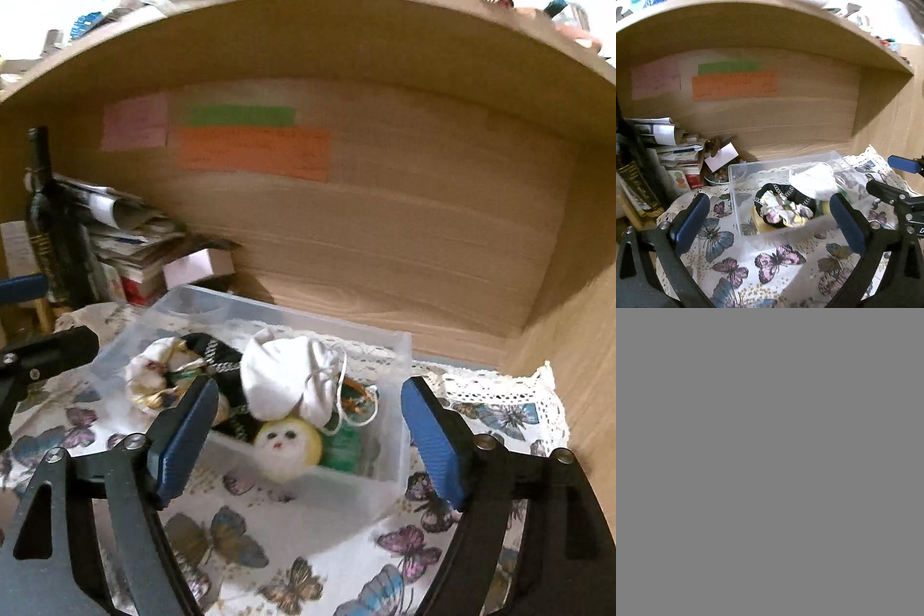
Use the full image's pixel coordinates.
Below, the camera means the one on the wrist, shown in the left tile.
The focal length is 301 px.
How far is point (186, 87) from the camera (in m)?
0.303
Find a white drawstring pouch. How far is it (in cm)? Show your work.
Pixel: (287, 378)
Edge pixels: (286, 416), (297, 336)
Apparent size = sqrt((297 - 286)**2 + (416 - 336)**2) = 81 px
Real size ~ 6.2 cm
Distance from the camera = focal length * real size / apparent size = 301 * 6.2 / 81 = 23.0 cm
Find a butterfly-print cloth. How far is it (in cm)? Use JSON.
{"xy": [267, 542], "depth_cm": 16.8}
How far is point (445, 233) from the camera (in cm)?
33.5
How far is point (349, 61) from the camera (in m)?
0.203
